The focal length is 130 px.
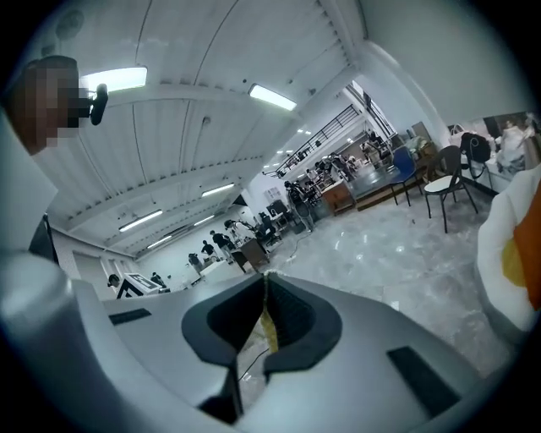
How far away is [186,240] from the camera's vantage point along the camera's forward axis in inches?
182.58

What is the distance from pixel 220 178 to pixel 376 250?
4.304 meters

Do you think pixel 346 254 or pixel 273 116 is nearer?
pixel 346 254

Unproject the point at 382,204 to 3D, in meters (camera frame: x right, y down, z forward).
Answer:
(2.239, -0.164, 2.023)

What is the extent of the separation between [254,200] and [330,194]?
2.843 m

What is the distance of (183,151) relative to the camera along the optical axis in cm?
207.9

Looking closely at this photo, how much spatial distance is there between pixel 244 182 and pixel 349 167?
12.303 ft

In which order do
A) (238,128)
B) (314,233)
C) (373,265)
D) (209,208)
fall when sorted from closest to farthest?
(373,265) < (238,128) < (314,233) < (209,208)

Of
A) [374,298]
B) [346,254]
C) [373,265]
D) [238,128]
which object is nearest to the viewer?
[374,298]

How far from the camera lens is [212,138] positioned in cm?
225.4

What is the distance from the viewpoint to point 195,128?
5.869 ft

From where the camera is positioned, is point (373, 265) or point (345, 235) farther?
point (345, 235)

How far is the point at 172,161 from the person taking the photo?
2.084 meters

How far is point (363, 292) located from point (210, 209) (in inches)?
209.22

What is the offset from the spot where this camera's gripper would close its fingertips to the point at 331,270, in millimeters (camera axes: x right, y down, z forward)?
(841, 703, 1394)

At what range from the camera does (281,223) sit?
5064mm

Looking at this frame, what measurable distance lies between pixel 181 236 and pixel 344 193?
19.176 feet

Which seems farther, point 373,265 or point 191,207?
point 191,207

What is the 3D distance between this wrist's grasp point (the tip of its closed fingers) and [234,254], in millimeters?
3513

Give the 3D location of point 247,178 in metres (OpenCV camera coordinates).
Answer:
(-0.787, -1.305, 4.705)

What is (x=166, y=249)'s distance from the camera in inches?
166.99

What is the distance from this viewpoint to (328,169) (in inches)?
154.41

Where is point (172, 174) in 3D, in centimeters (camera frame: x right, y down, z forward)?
(-212.4, -84.0, 239.1)

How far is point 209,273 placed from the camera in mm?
3260

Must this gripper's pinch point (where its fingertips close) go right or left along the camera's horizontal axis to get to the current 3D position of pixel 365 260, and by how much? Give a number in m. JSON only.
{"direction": "right", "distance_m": 1.141}

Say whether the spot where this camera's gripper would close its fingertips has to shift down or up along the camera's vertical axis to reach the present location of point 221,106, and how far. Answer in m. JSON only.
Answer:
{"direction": "up", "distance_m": 1.790}

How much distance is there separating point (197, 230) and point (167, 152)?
3691 millimetres
